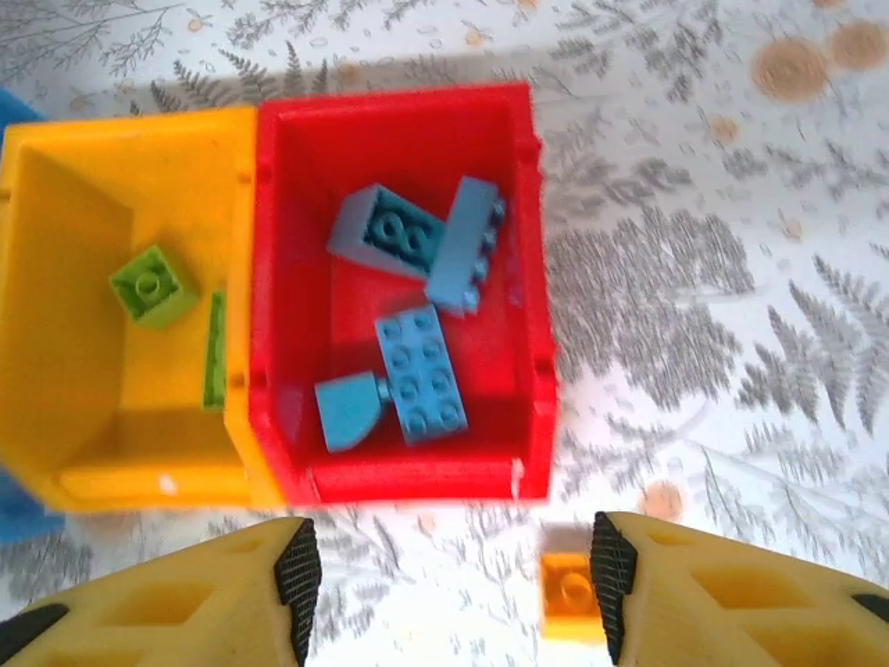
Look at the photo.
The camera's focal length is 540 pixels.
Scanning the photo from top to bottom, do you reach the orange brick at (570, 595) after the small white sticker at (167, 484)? yes
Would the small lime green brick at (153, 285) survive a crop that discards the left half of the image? no
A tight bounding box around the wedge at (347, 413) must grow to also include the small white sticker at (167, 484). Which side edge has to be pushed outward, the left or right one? left
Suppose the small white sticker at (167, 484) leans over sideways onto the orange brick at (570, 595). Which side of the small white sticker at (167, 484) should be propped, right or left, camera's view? right
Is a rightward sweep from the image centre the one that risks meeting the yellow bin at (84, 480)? no
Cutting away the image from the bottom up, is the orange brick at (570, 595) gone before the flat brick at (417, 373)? yes
